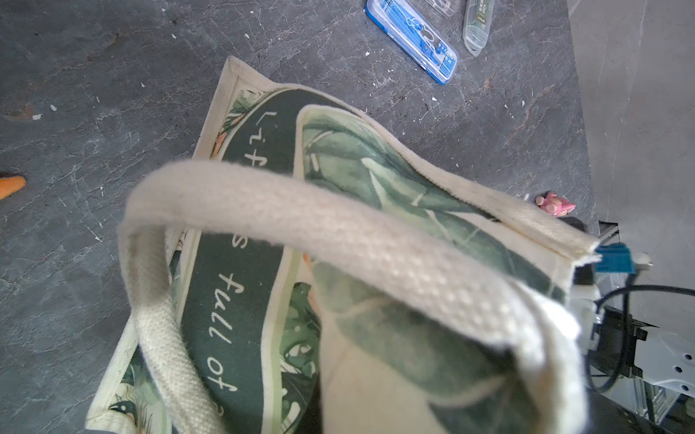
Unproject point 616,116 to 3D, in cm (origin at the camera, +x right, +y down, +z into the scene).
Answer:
(57.6, -18.6, 51.5)

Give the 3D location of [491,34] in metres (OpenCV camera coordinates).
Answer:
(0.247, -0.278, 0.410)

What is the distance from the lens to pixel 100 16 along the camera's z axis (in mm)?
230

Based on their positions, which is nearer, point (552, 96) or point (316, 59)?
point (316, 59)

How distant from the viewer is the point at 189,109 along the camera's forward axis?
259mm

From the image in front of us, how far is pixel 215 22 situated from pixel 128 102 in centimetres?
12.1

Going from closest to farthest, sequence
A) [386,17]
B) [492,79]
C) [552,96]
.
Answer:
[386,17] → [492,79] → [552,96]

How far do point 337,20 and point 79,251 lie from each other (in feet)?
1.218

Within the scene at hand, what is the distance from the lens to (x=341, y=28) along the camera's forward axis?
31.7cm

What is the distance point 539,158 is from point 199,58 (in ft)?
1.867

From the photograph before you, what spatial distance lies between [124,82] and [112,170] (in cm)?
8.2

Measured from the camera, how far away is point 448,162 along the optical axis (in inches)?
15.21

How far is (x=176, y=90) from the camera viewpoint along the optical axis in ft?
0.834

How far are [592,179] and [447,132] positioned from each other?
0.460m

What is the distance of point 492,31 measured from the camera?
411mm

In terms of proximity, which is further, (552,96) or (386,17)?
(552,96)

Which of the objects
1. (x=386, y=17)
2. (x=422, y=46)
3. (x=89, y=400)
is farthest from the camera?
(x=422, y=46)

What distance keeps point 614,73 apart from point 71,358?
3.091ft

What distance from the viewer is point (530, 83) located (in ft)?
1.473

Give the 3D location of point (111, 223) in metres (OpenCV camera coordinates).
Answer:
(-0.232, 0.013, 0.239)

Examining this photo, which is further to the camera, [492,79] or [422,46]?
[492,79]

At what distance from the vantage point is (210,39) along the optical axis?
26.4cm

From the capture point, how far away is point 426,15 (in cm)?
36.2
